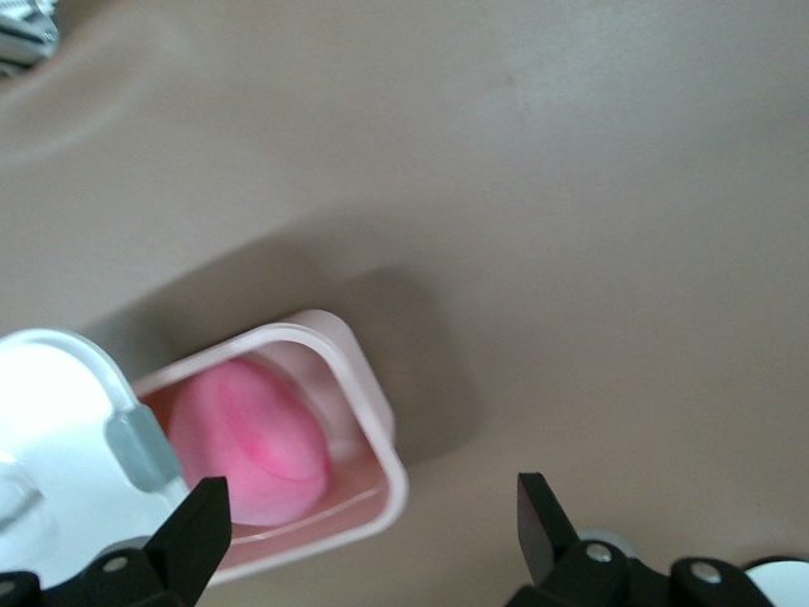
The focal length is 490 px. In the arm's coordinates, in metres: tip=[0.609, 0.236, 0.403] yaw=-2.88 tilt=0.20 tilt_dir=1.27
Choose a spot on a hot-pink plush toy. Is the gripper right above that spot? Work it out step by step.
Hot-pink plush toy: at (240, 426)
Going straight down, the gripper lands at: (433, 257)
Offset right in the picture ≈ -0.185 m
Offset up in the picture ≈ -0.148 m
Picture right, in the arm's axes = (cos(yaw), sin(yaw)) = (cos(-2.88), sin(-2.88)) = (-0.966, -0.259)
Picture up, in the arm's axes = (-sin(yaw), cos(yaw)) = (0.259, -0.966)
Move = offset right · picture right + offset up · picture up = -0.185 · (-0.966, -0.259) + (-0.148) · (0.259, -0.966) = (0.140, 0.191) m
Target = tip + move = (0.609, 0.236) + (0.140, 0.191) = (0.749, 0.427) m
Length of the move = √(0.140² + 0.191²) = 0.237 m
Lined up (within 0.02 m)? 0.237 ≥ 0.02, so no
